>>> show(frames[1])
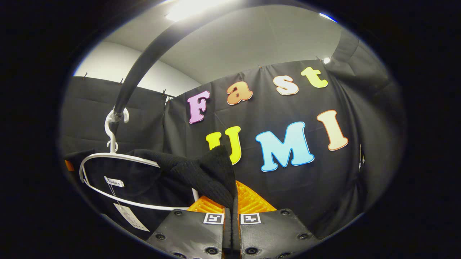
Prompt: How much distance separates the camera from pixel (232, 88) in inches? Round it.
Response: 39in

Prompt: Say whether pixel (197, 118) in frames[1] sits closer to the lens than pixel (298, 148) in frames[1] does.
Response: no

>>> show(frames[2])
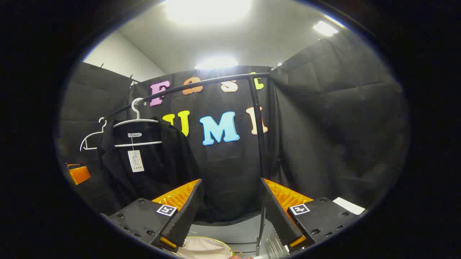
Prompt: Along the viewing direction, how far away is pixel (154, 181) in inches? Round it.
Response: 13in

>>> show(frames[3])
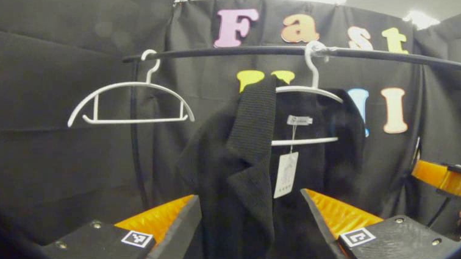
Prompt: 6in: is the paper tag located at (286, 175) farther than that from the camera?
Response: yes

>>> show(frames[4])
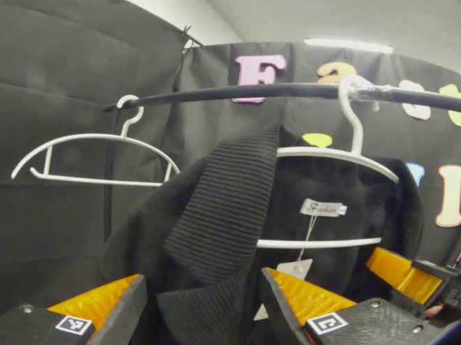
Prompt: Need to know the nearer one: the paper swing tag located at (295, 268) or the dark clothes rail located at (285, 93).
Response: the paper swing tag

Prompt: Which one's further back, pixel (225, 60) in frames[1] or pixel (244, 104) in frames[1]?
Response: pixel (225, 60) in frames[1]

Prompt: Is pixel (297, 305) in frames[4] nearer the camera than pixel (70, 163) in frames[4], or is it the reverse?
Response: pixel (297, 305) in frames[4]

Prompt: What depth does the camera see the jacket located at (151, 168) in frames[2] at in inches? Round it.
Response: 14in

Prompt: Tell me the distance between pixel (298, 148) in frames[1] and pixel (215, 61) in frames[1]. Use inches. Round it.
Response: 99in

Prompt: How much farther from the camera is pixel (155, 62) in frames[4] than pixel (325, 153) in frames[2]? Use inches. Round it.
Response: 21in

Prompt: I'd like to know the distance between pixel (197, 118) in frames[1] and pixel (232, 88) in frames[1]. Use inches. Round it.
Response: 18in

